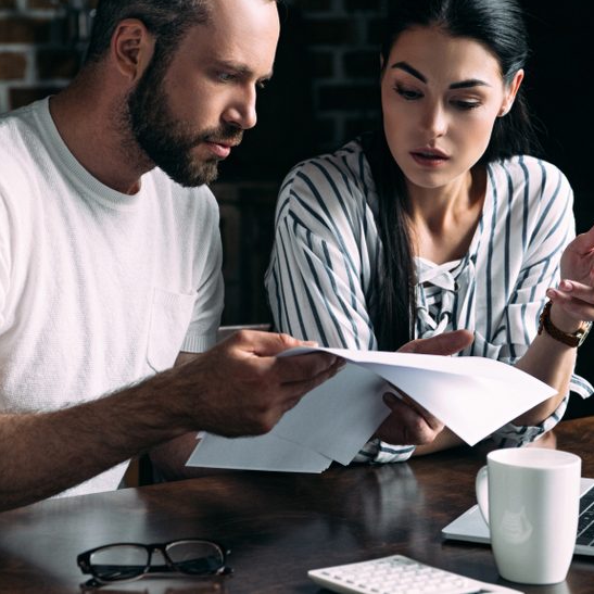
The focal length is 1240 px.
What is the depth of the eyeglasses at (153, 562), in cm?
103.1
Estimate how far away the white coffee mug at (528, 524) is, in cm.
100.5
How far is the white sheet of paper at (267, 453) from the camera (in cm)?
122.1
